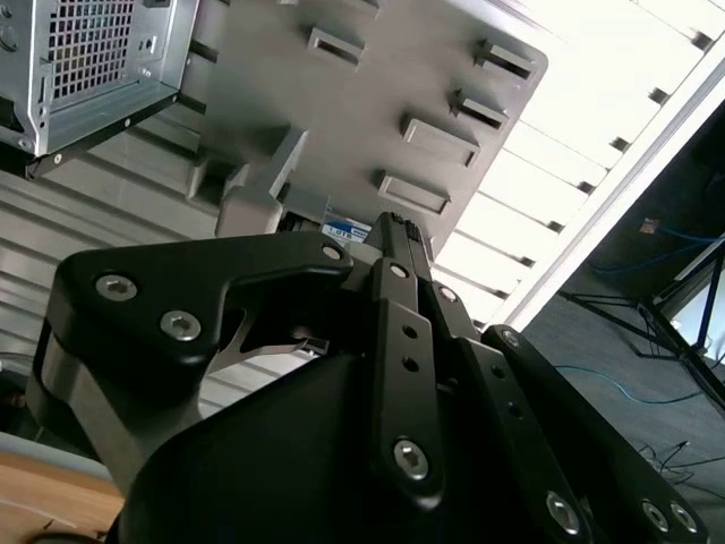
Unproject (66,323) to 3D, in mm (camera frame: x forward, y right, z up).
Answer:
(72, -48, -9)

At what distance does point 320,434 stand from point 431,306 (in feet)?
0.188

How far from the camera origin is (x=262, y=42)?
0.310 meters

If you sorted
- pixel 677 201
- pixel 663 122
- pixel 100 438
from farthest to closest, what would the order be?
pixel 677 201, pixel 663 122, pixel 100 438

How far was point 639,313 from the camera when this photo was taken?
1370mm

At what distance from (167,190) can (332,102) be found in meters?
0.161

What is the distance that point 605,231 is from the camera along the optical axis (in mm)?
382

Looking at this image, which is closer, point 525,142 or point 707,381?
point 525,142

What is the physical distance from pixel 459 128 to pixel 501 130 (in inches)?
1.33

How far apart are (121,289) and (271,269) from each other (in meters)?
0.030

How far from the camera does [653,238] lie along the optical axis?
1298mm

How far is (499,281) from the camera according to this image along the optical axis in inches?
16.35

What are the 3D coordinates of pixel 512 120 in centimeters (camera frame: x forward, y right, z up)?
(33.0, 11.2, 11.0)

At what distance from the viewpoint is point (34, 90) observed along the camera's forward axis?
173 millimetres

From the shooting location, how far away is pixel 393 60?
31.3 centimetres

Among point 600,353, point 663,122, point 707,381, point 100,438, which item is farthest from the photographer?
point 600,353

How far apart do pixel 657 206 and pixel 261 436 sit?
1.468m

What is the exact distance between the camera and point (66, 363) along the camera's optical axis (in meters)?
0.076

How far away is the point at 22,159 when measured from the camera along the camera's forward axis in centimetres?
18.8

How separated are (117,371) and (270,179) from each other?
194 millimetres

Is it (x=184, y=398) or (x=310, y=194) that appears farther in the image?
(x=310, y=194)

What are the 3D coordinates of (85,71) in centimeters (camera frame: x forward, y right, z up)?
(23.0, -14.3, 10.2)
